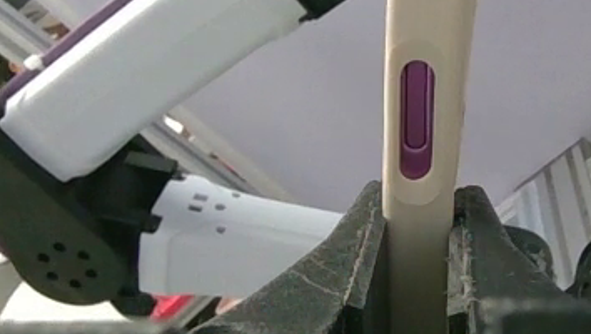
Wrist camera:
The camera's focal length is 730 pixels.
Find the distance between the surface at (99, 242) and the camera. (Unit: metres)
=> approximately 0.446 metres
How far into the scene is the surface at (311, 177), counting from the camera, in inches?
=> approximately 32.4 inches
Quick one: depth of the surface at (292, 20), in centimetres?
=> approximately 36.3 centimetres
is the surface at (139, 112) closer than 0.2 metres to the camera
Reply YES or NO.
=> NO
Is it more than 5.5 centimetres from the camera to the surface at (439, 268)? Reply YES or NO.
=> YES
